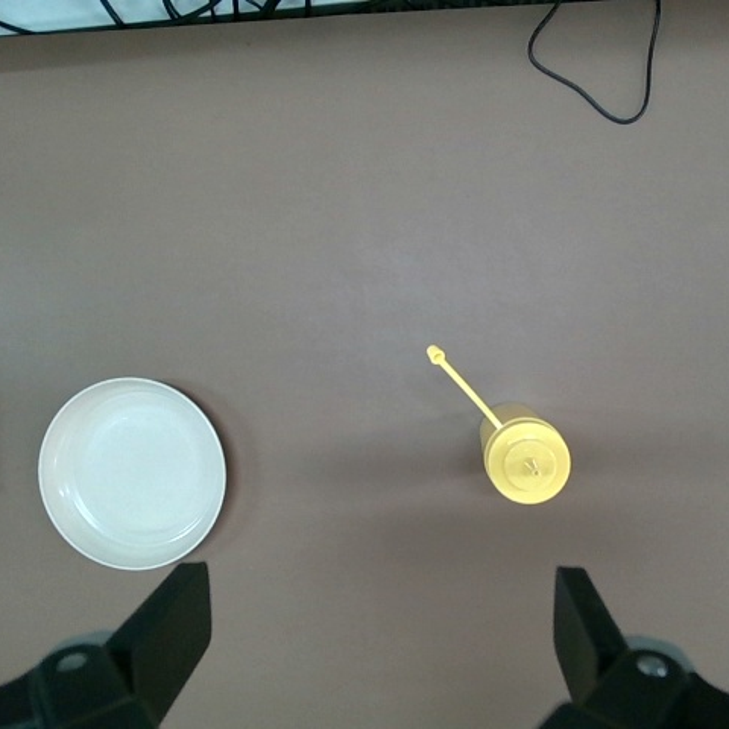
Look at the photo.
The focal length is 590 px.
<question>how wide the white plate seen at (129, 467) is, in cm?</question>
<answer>19.6 cm.</answer>
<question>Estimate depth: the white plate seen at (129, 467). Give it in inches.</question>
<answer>24.2 in.</answer>
